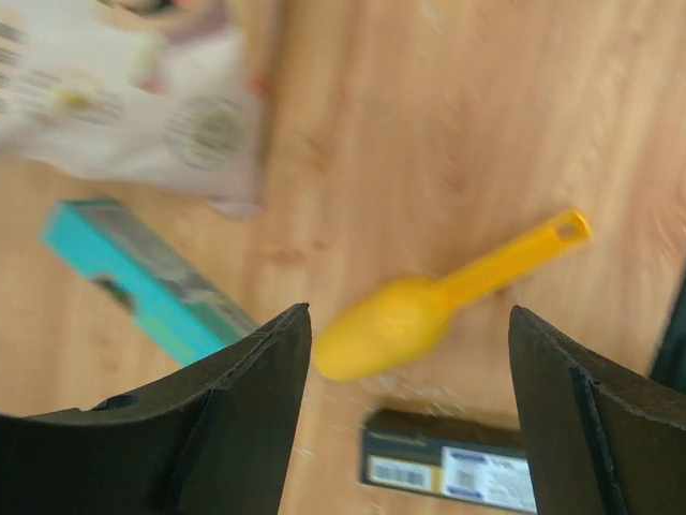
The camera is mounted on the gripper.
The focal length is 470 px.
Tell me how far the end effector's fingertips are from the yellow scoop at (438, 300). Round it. 17 cm from the fingertips.
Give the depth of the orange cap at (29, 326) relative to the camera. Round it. I can't tell, because I don't see any orange cap.
